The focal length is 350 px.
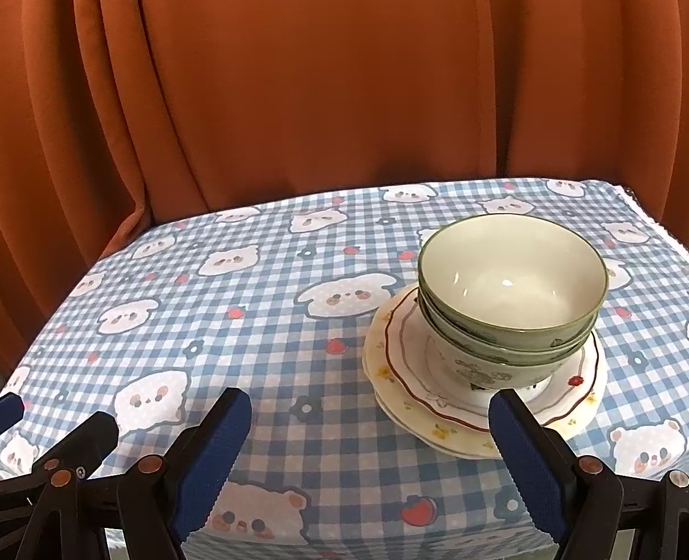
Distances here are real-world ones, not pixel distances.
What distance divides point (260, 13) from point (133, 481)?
650mm

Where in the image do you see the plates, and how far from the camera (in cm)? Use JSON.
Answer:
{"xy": [411, 365], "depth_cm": 24.8}

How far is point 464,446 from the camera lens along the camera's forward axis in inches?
7.58

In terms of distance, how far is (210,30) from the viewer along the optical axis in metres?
0.46

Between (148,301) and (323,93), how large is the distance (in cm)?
45.2

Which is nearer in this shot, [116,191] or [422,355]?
[422,355]

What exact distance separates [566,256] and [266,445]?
0.911ft

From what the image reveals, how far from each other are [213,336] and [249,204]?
1.295 ft

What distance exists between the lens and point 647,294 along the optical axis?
0.33 metres

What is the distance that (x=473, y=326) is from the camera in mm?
171

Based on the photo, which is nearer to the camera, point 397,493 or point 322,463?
point 397,493

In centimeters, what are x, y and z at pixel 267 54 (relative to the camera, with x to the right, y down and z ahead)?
(-14.1, -39.8, 50.3)

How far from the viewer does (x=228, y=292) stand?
1.470 feet

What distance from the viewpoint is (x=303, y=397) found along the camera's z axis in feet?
0.97

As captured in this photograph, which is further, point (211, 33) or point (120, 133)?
point (120, 133)

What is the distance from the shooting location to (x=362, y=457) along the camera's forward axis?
240 millimetres

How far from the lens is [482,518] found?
0.18 m

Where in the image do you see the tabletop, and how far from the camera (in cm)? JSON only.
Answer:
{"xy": [260, 353], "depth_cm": 34.6}

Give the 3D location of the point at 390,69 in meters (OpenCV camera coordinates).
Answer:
(0.073, -0.371, 0.522)
